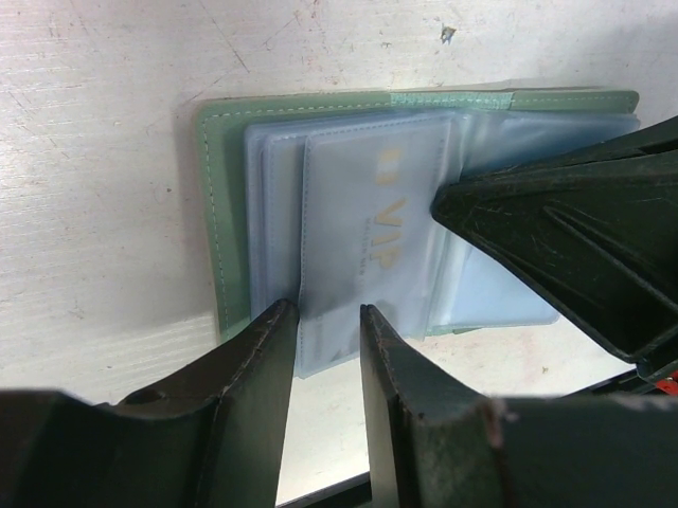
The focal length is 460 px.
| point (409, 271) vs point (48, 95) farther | Point (409, 271) |
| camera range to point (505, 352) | 0.245 metres |
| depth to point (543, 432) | 0.031 metres |
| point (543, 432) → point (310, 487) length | 0.239 metres |
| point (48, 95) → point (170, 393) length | 0.078 metres |
